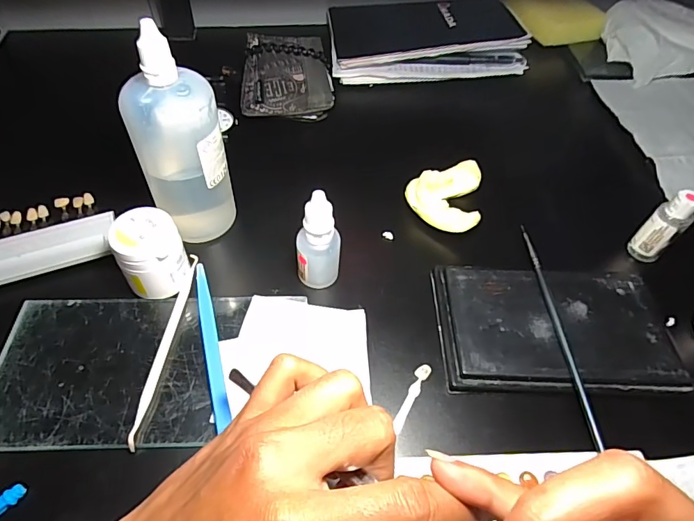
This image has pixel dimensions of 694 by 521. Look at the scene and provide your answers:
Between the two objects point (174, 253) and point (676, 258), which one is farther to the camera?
point (676, 258)

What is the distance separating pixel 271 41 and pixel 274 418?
398 millimetres

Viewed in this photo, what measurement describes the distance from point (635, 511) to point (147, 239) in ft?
0.902

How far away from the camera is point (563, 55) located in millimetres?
557

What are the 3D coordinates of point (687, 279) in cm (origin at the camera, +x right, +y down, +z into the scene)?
(46.9, 2.7, 64.7)

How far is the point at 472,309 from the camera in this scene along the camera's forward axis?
315mm

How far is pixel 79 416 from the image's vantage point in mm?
260

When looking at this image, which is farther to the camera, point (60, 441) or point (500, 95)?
point (500, 95)

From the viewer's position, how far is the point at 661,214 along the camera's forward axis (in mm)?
341

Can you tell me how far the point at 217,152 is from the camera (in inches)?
12.02

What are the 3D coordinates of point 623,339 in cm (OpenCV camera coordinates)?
(18.2, 5.2, 30.8)

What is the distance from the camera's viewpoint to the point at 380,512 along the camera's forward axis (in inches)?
5.86

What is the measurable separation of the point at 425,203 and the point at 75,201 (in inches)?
11.44

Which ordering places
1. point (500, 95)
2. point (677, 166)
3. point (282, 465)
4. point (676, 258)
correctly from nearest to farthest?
point (282, 465), point (677, 166), point (500, 95), point (676, 258)

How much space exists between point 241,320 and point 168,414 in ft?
0.247

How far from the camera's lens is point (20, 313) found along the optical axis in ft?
0.977

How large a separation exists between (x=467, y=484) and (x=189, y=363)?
0.192 meters

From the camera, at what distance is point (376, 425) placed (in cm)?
17.9

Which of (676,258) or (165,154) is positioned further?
(676,258)

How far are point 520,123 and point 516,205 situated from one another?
9.8cm

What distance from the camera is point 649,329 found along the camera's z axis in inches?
12.36

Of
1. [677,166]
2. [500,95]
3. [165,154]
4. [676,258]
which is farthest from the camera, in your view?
[676,258]

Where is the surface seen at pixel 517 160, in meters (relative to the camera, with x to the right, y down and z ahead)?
(0.201, -0.118, 0.543)
